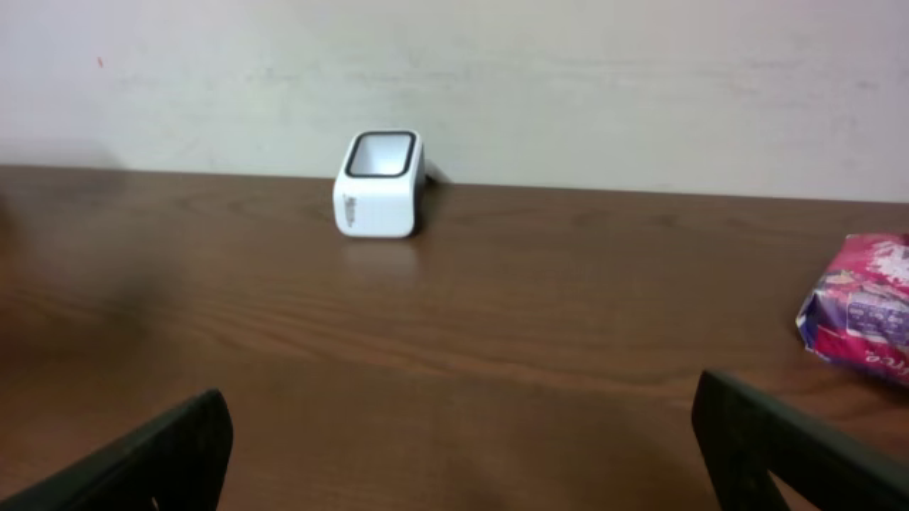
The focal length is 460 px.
> Please report the left/right offset of the packet at pixel <867, 312> from the gripper. In inches, please. Round it.
right: 11
> how far is the packet at pixel <867, 312> in front of gripper along the direction its pointing
In inches, please. Round it. Digits only.
7
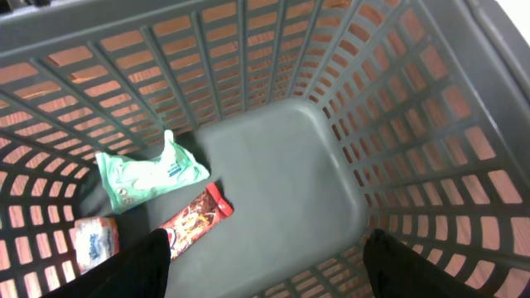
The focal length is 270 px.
> Please report the left/right offset of the grey plastic basket at pixel <397, 124> from the gripper. In inches, please. Round it.
right: 5
> how far is the grey plastic basket at pixel <397, 124> in front of gripper along the direction its pointing
In inches, please. Round it. Digits only.
7
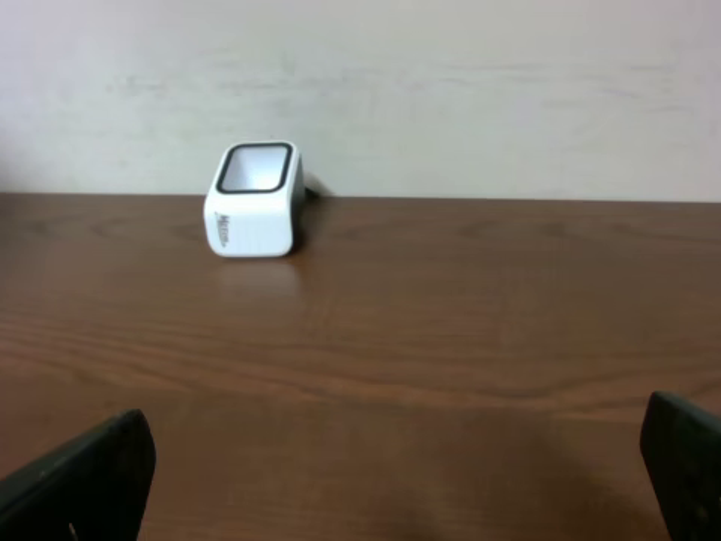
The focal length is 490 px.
> Please report the left/right offset of the white scanner at pixel <257, 199> from the gripper. In inches, please. Round it.
left: 5
> how far is the white scanner at pixel <257, 199> in front of gripper along the direction its pointing
In inches, please. Round it. Digits only.
15
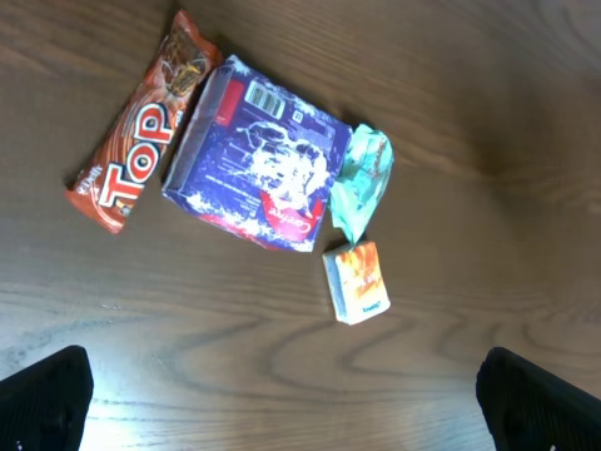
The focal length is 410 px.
> how far is the barcode at pixel <274, 102> in front of gripper along the direction its pointing
In inches, please. Round it. Digits only.
10
